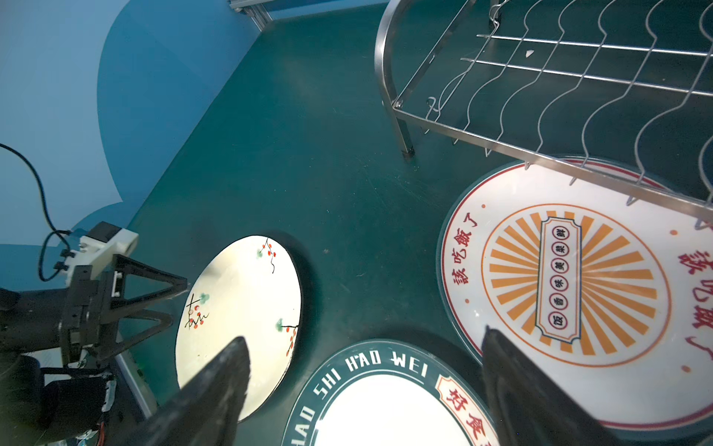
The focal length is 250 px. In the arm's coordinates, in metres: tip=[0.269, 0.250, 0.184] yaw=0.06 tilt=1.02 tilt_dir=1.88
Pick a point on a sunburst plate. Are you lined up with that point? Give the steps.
Sunburst plate: at (575, 285)
Going straight down, the gripper lands at: (423, 349)
Error right in the image: about 0.127 m
Error up in the image: about 0.041 m
Image right, in the arm's axes = (cos(yaw), sin(yaw)) = (cos(0.06), sin(0.06)) = (0.998, 0.060)
Image up, in the arm's axes = (-sin(yaw), cos(yaw)) = (-0.060, 0.998)
Move = error right * image right + error up * image up = 0.127 * (0.998, 0.060) + 0.041 * (-0.060, 0.998) = (0.124, 0.049) m
New position = tip + move = (0.269, 0.250) + (0.124, 0.049) = (0.393, 0.299) m
Distance to move = sqrt(0.124^2 + 0.049^2) = 0.133 m
Lined up (within 0.02 m)? 0.133 >= 0.02, so no
